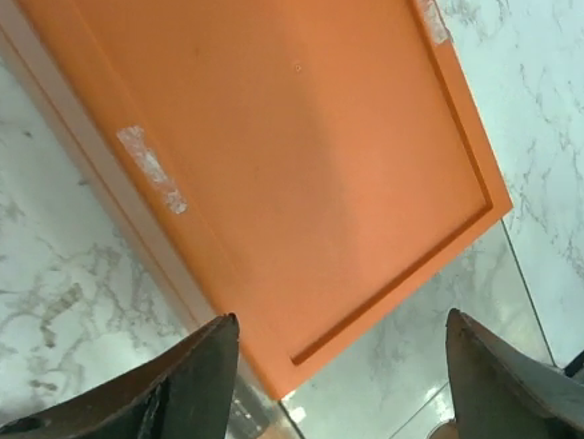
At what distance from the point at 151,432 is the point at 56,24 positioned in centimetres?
14.7

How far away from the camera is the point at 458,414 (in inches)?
4.96

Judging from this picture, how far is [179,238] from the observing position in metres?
0.199

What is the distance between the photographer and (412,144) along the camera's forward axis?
0.247m

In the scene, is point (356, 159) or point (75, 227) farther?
point (75, 227)

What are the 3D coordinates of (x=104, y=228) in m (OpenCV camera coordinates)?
(-0.113, 0.006, 0.330)

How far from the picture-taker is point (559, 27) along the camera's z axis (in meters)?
0.498

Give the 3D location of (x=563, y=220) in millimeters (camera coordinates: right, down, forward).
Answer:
(277, 1, 509)

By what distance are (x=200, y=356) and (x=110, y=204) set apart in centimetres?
18.9

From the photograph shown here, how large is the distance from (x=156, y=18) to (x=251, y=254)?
0.093 meters

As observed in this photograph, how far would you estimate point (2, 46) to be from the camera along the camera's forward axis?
0.276m

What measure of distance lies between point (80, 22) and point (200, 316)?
0.132 meters

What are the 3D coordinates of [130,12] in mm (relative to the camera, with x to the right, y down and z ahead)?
(-56, -71, 193)

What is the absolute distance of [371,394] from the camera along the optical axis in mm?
414

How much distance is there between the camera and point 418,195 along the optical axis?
0.814ft

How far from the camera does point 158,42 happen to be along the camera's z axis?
19.7cm

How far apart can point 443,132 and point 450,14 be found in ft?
0.766

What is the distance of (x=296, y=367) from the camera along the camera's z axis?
219 millimetres

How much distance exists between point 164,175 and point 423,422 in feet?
1.149

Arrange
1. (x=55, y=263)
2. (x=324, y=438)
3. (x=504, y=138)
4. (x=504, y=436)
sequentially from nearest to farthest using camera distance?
(x=504, y=436) < (x=55, y=263) < (x=324, y=438) < (x=504, y=138)

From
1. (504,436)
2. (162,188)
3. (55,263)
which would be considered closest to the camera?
(504,436)

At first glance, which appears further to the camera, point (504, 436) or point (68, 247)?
point (68, 247)
